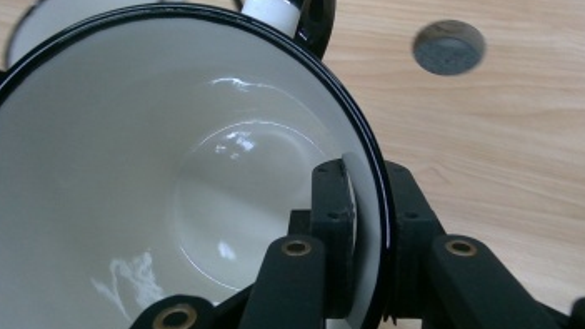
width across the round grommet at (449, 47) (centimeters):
4.9
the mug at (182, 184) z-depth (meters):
0.137
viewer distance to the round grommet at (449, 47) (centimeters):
25.6
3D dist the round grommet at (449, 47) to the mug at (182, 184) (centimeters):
20.5
